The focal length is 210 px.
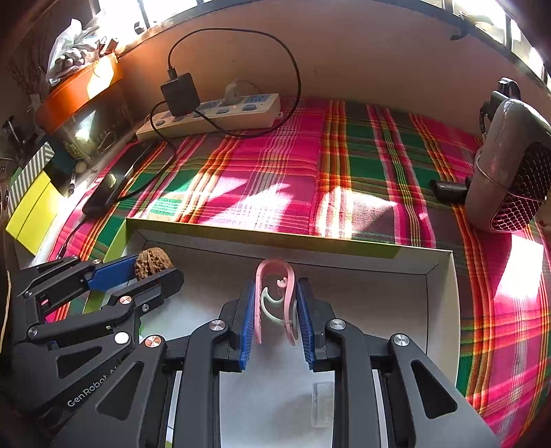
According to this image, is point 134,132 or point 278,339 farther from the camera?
point 134,132

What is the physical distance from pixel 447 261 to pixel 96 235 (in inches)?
13.46

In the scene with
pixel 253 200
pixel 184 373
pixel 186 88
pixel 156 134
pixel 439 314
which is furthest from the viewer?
pixel 156 134

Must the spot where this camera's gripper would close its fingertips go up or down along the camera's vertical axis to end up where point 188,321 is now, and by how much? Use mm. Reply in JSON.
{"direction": "down", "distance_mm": 26}

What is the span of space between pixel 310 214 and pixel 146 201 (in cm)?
18.4

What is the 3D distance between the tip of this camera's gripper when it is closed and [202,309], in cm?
5.4

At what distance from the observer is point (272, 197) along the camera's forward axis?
185 mm

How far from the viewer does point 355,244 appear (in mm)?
110

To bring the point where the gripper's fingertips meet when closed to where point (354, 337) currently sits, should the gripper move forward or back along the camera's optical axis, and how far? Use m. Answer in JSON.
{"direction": "back", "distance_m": 0.060}

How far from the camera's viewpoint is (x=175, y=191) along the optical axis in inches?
8.28

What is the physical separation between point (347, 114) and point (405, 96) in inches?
4.89

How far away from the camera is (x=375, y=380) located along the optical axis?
0.299 ft

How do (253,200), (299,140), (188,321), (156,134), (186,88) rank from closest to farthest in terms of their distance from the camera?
(188,321) → (253,200) → (299,140) → (186,88) → (156,134)

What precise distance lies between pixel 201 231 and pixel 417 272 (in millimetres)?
151

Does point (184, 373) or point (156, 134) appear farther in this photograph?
point (156, 134)

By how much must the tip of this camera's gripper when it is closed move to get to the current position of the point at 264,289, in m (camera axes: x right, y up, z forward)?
(-0.006, 0.003, -0.011)

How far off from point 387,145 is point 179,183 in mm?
248

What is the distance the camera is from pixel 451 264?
0.091 metres

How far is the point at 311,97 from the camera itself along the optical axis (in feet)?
1.025

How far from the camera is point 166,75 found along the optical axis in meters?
0.314

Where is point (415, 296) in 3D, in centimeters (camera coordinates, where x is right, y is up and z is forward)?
(9.7, -4.5, 11.6)

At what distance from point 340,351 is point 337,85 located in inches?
14.55

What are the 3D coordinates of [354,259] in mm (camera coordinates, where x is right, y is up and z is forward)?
(50, -17, 123)

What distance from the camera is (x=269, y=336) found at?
0.120 meters

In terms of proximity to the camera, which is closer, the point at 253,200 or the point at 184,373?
the point at 184,373

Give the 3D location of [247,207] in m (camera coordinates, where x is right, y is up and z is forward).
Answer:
(-0.023, 0.020, 0.181)

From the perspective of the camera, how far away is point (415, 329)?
10.5 centimetres
